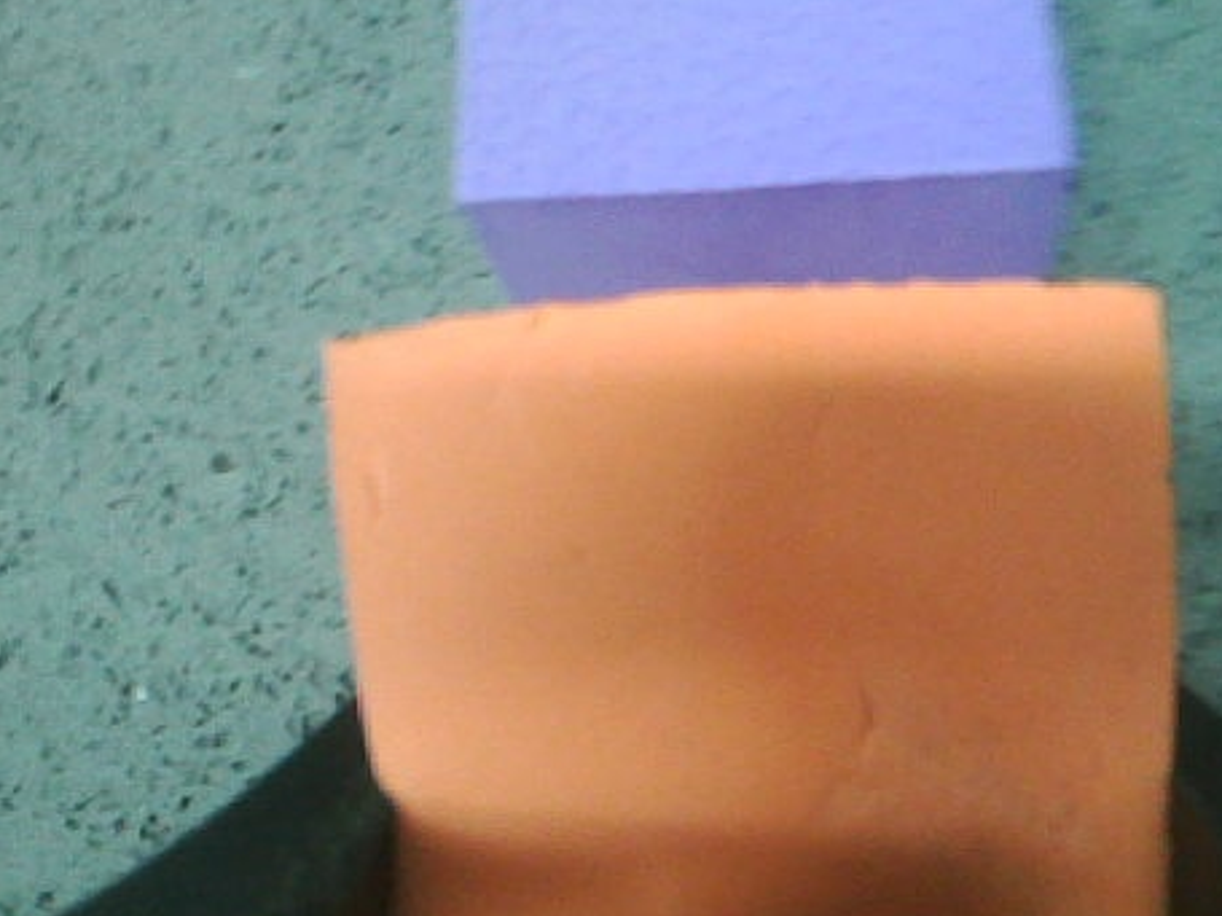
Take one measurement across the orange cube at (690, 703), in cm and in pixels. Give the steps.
Actual size ≈ 5.3 cm
Opposite edges: (360, 709), (1177, 695)
Apparent size = √((1177 - 360)² + (709 - 695)²) = 817 px
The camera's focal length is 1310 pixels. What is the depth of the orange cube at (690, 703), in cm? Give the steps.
Distance from the camera = focal length · actual size / apparent size = 1310 · 5.3 / 817 = 8.5 cm
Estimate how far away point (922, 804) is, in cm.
8.5
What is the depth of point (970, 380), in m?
0.084
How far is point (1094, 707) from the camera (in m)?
0.085
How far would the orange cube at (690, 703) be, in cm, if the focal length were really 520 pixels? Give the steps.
Distance from the camera = focal length · actual size / apparent size = 520 · 5.3 / 817 = 3.4 cm
